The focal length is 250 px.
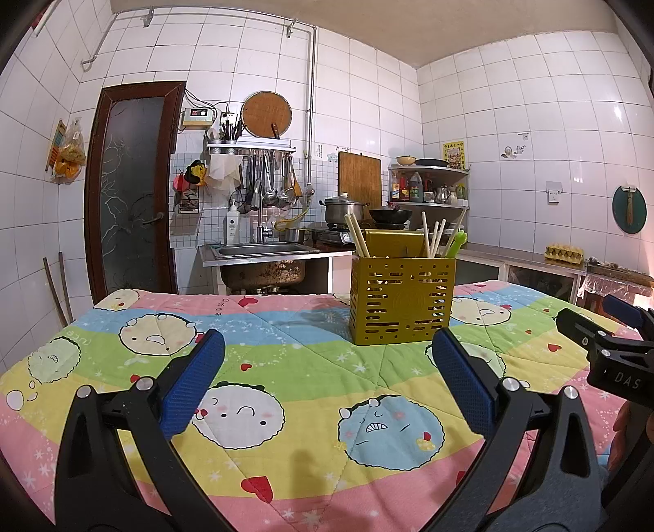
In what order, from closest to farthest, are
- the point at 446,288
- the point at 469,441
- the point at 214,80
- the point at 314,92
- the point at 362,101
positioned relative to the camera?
the point at 469,441, the point at 446,288, the point at 214,80, the point at 314,92, the point at 362,101

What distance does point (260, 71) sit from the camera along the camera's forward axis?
1424 mm

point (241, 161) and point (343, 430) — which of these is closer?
point (343, 430)

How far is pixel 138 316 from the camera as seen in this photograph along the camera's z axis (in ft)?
1.189

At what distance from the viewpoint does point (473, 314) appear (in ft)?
1.398

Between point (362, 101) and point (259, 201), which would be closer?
point (259, 201)

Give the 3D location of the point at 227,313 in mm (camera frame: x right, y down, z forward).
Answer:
(-182, 96, 432)

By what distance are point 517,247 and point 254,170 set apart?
2071mm

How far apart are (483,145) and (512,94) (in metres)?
0.599

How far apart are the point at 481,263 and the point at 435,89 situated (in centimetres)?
195.2

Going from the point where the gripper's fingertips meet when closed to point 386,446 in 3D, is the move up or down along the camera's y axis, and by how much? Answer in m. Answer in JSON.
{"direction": "down", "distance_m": 0.120}

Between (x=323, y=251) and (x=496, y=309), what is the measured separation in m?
0.939

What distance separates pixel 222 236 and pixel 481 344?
1.539m

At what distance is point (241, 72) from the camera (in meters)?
1.358

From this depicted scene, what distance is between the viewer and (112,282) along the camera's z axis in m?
1.199

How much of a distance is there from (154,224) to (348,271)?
1.236m

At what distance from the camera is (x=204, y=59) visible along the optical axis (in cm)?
119.8

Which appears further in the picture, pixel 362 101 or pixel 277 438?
pixel 362 101

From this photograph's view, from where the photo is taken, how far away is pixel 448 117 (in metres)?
2.015

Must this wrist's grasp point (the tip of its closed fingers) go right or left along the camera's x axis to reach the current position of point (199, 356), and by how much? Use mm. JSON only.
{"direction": "left", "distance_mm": 48}

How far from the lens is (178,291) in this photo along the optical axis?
143.4 centimetres

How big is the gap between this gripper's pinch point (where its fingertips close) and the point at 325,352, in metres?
0.216

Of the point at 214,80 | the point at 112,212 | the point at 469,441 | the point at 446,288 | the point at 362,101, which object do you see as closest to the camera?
the point at 469,441

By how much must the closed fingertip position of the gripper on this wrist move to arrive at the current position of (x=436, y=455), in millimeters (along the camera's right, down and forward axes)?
(90, 124, 15)

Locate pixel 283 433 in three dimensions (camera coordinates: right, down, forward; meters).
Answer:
(-0.038, 0.151, 0.182)

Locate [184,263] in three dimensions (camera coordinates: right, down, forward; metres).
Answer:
(-0.903, 0.016, 1.429)

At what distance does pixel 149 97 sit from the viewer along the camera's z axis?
3.577 feet
